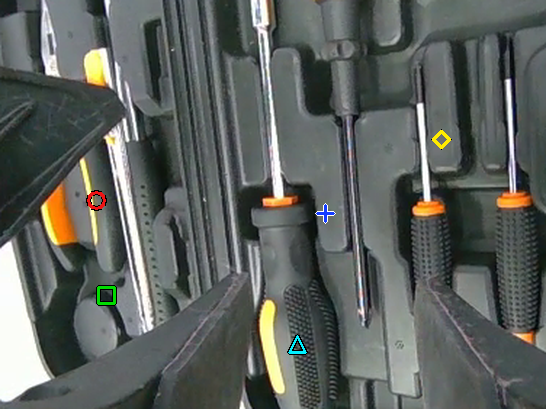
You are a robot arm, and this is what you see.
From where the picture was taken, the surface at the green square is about 0.329 m away.
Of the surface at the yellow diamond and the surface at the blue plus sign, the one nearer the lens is the surface at the yellow diamond.
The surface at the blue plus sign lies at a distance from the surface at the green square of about 0.165 m.
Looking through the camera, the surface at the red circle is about 0.293 m away.
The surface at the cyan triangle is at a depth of 0.228 m.
